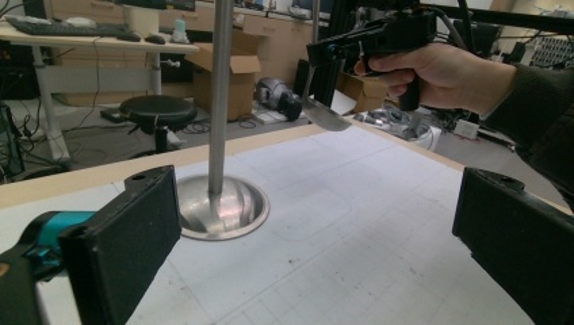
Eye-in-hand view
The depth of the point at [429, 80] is 32.3 cm.
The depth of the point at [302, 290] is 29.6 cm.
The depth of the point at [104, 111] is 218.3 cm.
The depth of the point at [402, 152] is 69.8 cm.
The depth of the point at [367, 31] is 31.8 cm.
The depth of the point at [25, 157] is 151.8 cm.
